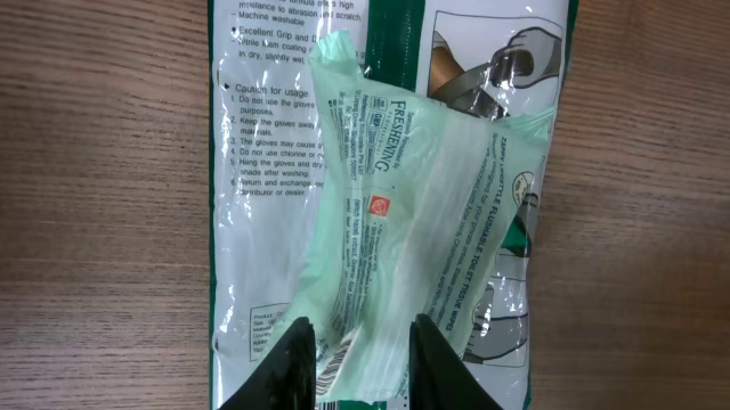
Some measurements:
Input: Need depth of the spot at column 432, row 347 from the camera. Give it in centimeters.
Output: approx. 7.7 centimeters
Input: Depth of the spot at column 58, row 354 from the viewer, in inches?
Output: approx. 5.6 inches
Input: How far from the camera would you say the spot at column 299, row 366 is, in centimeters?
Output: approx. 7.0 centimeters
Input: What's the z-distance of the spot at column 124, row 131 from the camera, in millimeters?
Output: approx. 134 millimeters
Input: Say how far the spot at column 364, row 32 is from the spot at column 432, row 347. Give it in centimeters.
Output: approx. 11.2 centimeters
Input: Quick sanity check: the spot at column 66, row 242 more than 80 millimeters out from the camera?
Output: yes
